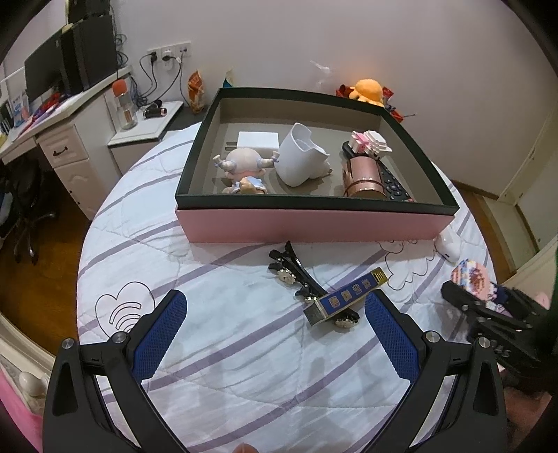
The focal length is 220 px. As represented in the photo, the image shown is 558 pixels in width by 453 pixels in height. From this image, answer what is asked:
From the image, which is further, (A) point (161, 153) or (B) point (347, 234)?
(A) point (161, 153)

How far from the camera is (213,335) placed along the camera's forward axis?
0.462ft

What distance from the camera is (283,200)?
0.152 metres

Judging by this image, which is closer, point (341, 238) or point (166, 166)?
point (341, 238)

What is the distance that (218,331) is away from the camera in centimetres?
14.3

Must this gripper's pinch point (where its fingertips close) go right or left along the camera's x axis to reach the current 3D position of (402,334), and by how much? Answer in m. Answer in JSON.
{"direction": "right", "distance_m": 0.052}

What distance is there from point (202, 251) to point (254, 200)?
0.069 metres

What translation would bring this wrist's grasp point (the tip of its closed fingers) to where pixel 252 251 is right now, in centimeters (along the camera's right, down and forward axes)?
(-1.8, -1.6, 5.4)

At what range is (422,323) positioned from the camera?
154mm

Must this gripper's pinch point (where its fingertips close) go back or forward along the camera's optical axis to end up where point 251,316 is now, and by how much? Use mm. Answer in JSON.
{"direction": "forward", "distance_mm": 23}

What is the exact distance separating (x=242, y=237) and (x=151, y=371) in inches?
5.17

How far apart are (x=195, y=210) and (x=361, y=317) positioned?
6.22 inches

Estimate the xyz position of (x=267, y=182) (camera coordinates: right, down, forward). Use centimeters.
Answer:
(-0.7, -5.2, 23.3)

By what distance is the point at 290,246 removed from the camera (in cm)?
18.5

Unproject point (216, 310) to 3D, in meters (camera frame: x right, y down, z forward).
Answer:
(-0.044, 0.062, 0.152)

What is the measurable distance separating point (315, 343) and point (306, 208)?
104 millimetres

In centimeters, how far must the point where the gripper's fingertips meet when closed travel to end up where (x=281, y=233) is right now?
6.0

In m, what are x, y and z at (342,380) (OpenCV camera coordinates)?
(0.052, 0.114, 0.127)

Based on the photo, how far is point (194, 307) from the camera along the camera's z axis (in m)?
0.151

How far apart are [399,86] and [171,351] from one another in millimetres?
1427

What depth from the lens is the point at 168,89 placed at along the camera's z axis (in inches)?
34.69

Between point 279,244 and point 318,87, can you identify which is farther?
point 318,87

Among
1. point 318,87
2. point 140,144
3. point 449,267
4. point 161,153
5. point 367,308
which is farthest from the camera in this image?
point 318,87

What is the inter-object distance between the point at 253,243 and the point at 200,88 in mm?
1031

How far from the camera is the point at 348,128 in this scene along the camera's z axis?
1.064 ft

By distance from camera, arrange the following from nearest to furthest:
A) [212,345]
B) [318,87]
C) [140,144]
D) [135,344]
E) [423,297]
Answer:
[135,344], [212,345], [423,297], [140,144], [318,87]

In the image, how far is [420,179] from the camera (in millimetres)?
232
